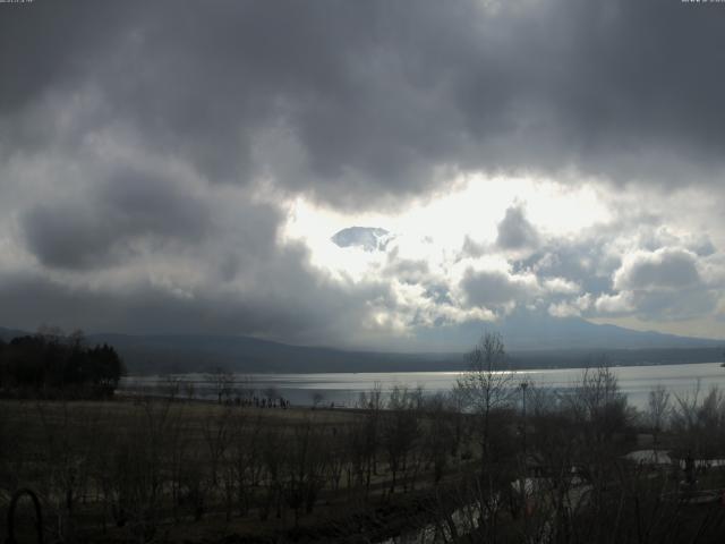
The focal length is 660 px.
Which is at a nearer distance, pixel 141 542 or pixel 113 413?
pixel 141 542

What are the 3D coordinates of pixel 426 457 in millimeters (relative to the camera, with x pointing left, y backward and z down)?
(-5431, -56281, 15718)

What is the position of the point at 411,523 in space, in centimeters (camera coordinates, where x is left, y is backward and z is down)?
(-111, -1498, 567)

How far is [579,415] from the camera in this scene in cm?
5950

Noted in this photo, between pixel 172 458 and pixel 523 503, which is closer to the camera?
pixel 523 503

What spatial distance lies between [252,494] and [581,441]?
2056 centimetres

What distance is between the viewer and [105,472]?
108 ft

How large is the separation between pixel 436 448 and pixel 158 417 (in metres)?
25.8

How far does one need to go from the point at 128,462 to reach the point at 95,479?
12.3ft

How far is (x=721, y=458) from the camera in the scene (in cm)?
4719

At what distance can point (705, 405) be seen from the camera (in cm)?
6506

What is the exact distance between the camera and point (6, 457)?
109 ft

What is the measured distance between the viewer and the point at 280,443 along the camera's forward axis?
42.9 meters

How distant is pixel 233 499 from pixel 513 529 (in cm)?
3476

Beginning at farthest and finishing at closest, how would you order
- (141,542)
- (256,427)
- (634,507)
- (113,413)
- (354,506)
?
(113,413) > (256,427) > (354,506) > (141,542) > (634,507)

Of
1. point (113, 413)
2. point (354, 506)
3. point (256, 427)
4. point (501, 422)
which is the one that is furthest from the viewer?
point (501, 422)

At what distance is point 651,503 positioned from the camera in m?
12.2

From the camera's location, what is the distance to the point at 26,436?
39250 mm

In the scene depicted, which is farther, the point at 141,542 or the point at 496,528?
the point at 141,542

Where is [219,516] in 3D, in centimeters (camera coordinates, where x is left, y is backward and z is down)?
(833, -3856, 1419)

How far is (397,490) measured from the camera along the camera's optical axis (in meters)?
50.3

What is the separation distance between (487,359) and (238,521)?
129 ft

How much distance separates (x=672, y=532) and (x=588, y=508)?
1.66 metres
